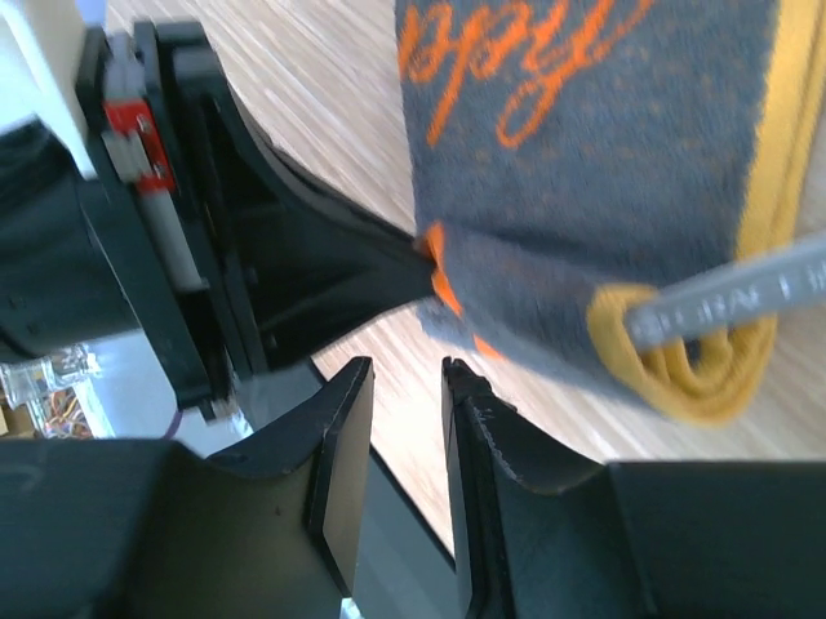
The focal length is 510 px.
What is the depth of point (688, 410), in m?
0.138
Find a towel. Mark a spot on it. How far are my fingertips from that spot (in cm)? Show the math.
Where the fingertips would meet: at (405, 370), depth: about 14.9 cm
Towel: at (609, 148), depth: about 15.6 cm
Ahead = object depth - fingertip depth = 15.6 - 14.9 = 0.7 cm
Right of the fingertips: about 6.3 cm
Down from the fingertips: about -6.8 cm
Distance = sqrt(ahead^2 + right^2 + down^2) = sqrt(0.7^2 + 6.3^2 + (-6.8)^2) = 9.3 cm
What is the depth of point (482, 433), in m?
0.090
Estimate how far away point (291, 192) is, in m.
0.137
